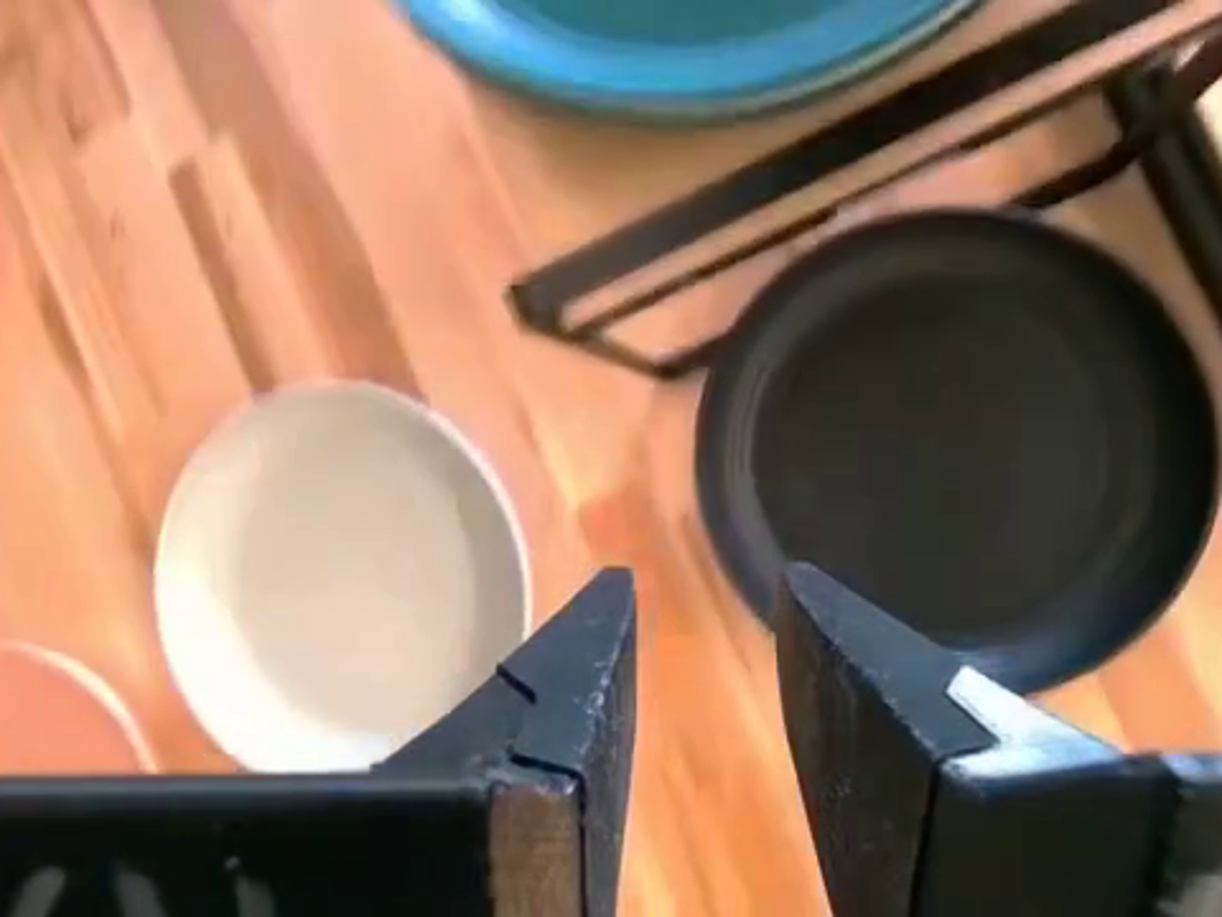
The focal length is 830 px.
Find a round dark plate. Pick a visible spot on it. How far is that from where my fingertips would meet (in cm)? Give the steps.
Where the fingertips would meet: at (708, 601), depth ~ 10.9 cm
Round dark plate: at (961, 436), depth ~ 34.3 cm
Ahead = object depth - fingertip depth = 34.3 - 10.9 = 23.4 cm
Right of the fingertips ~ 12.7 cm
Down from the fingertips ~ -2.8 cm
Total distance = sqrt(ahead**2 + right**2 + down**2) = sqrt(23.4**2 + 12.7**2 + (-2.8)**2) = 26.8 cm
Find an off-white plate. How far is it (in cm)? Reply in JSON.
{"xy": [344, 551], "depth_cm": 41.2}
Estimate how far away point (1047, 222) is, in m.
0.314
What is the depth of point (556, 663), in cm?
7.5
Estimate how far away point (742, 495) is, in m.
0.354
